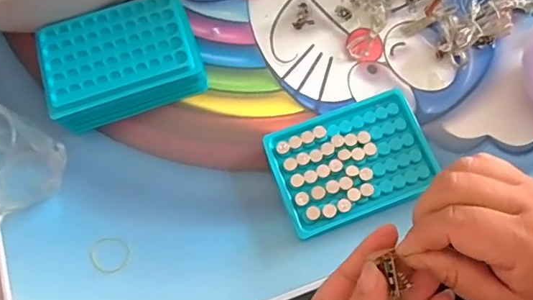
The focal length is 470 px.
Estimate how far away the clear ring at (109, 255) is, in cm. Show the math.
Edge pixels: (88, 255), (130, 255)
Physical size ≈ 3.5 cm
Size in the image = 130 - 88 = 42 px
Distance = focal length × physical size / size in the image = 470 × 3.5 / 42 = 39.2 cm
